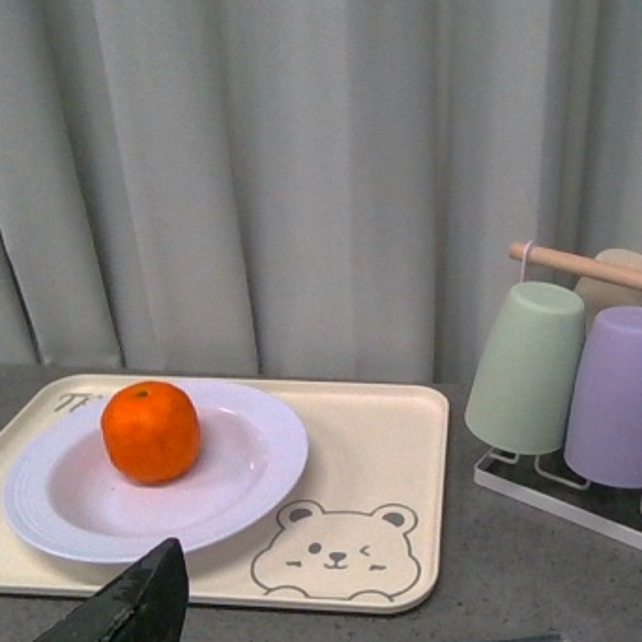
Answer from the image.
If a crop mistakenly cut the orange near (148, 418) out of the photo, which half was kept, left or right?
right
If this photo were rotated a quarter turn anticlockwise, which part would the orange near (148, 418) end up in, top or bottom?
bottom
